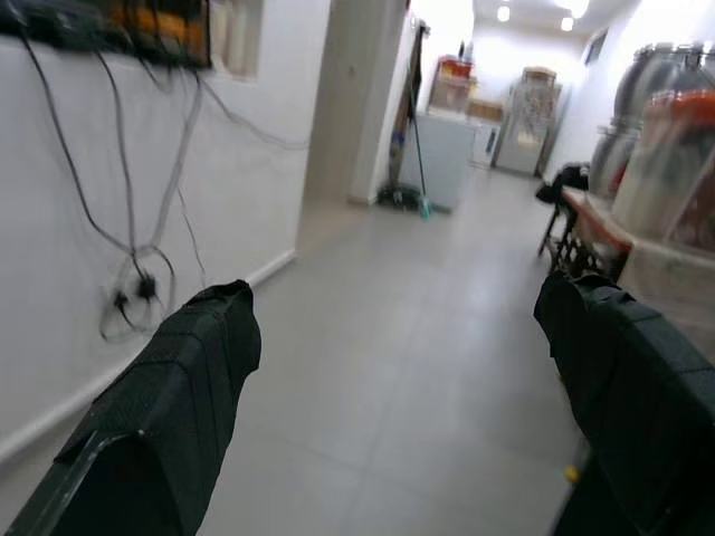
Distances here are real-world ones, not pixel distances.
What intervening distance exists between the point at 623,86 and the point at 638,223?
2.378ft

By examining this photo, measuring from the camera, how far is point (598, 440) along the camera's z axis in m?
0.086

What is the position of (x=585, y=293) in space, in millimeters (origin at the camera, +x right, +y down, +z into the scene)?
(46, 6, 91)

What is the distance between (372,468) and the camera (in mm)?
1118

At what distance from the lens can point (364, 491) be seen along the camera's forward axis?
3.447 feet

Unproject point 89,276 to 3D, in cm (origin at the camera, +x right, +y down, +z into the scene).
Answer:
(-58.1, 2.8, 99.9)

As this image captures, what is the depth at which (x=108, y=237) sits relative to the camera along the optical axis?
1013mm

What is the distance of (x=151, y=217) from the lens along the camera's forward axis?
44.23 inches

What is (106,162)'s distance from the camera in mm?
948

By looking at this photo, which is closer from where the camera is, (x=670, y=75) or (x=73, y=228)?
(x=73, y=228)

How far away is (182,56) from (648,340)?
1169mm

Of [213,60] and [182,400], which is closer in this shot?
[182,400]

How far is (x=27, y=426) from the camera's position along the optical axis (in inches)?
37.88

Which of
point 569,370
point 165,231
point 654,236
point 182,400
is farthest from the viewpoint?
point 165,231

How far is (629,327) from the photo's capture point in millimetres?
75

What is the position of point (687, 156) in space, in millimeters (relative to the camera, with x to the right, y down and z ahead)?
(629, -203, 863)

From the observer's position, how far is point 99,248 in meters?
1.000

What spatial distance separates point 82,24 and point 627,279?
3.718 feet

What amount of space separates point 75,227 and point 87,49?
1.108ft

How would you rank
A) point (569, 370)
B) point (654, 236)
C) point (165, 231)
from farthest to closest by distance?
point (165, 231) → point (654, 236) → point (569, 370)

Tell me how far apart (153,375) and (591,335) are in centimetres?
7.6

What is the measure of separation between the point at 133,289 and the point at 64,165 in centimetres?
37.2

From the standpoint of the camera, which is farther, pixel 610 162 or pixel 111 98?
pixel 610 162
